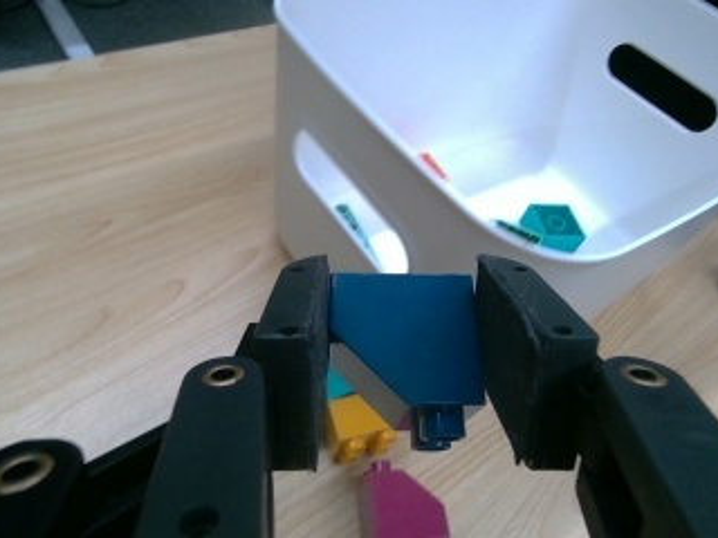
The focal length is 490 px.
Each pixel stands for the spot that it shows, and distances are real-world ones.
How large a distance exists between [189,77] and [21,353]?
255 mm

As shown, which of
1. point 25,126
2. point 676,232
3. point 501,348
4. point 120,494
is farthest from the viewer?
point 25,126

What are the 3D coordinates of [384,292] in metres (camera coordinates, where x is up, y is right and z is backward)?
(-0.006, 0.006, -0.115)

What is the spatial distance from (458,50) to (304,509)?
28.1 centimetres

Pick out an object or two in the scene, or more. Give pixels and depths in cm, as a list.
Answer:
- orange studded brick (357, 429): 21.9 cm
- magenta sloped block (400, 507): 20.2 cm
- dark blue plastic building block (407, 341): 10.2 cm

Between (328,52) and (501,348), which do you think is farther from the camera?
(328,52)

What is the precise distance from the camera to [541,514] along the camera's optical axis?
24.3 cm

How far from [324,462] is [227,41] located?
375 mm

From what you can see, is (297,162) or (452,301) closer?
(452,301)

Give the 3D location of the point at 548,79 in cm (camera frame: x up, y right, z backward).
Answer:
(14.3, 14.3, -36.6)

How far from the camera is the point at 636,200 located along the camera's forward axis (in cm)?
35.5

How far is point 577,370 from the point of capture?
74mm

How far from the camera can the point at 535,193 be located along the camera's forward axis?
1.249 ft

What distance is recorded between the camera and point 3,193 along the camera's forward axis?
29.6 cm

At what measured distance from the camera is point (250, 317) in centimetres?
27.8

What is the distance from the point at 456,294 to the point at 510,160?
315 millimetres

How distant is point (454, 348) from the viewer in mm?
100

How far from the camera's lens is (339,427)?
21.8 centimetres
